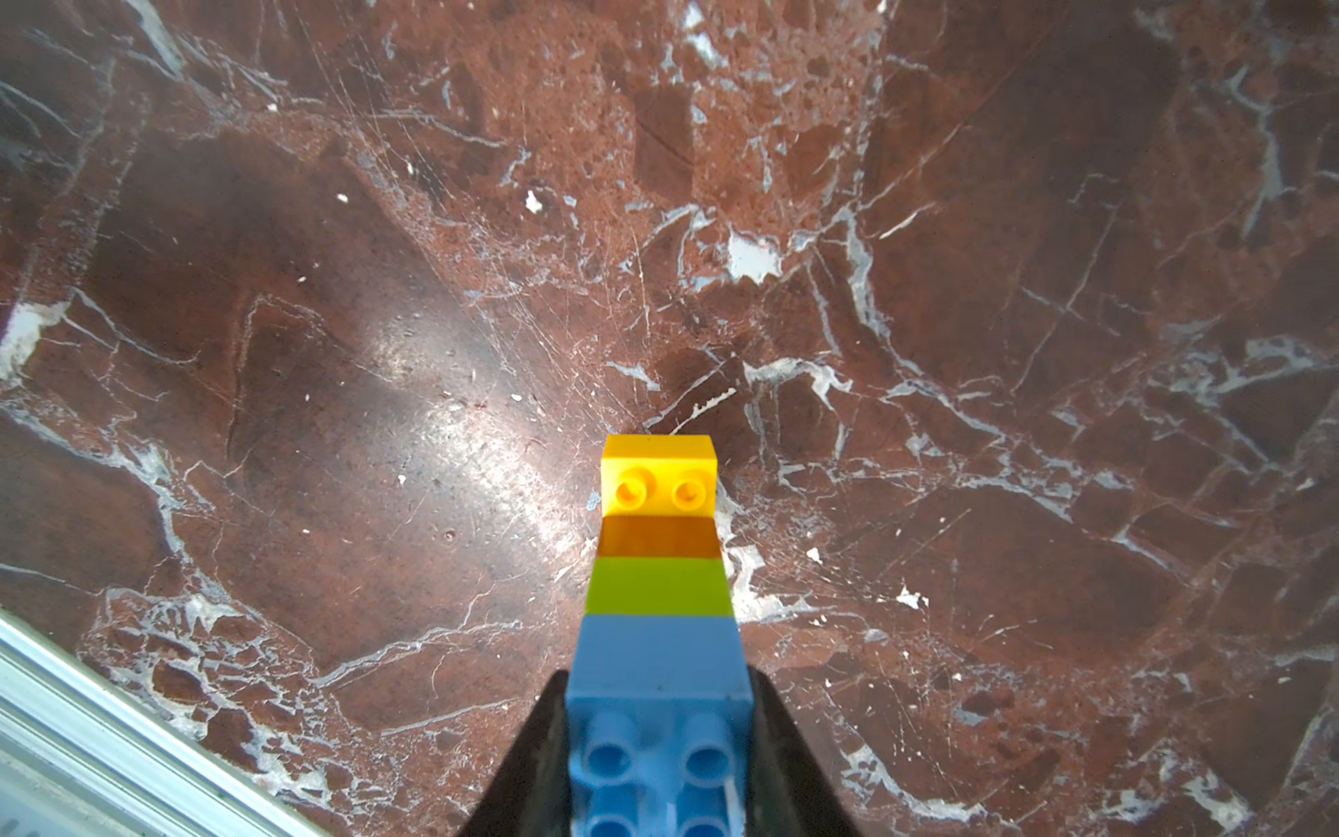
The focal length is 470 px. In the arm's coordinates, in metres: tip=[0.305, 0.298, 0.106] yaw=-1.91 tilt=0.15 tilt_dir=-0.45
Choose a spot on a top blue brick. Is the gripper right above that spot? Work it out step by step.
Top blue brick: pixel (656, 653)
Where the gripper would land: (657, 690)
Offset right in the picture ≈ 0.000 m
Offset up in the picture ≈ 0.013 m
Picture right, in the arm's axes = (cos(yaw), sin(yaw)) = (cos(-1.91), sin(-1.91)) = (-0.333, -0.943)
Picture up, in the arm's axes = (-sin(yaw), cos(yaw)) = (0.943, -0.333)
Move = offset right * picture right + offset up * picture up = 0.000 * (-0.333, -0.943) + 0.013 * (0.943, -0.333) = (0.012, -0.004) m
Target = tip + move = (0.305, 0.298) + (0.012, -0.004) = (0.317, 0.294) m
Length of the move = sqrt(0.012^2 + (-0.004)^2) = 0.013 m
Lined up (within 0.02 m)? 0.013 < 0.02, so yes
